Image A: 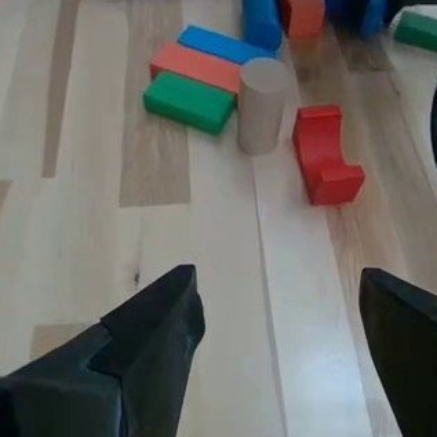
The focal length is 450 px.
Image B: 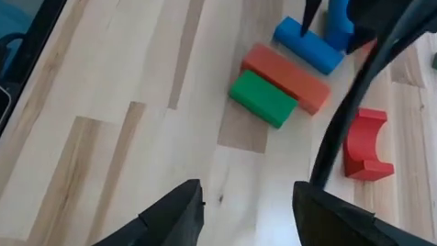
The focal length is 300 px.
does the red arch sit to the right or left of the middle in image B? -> right
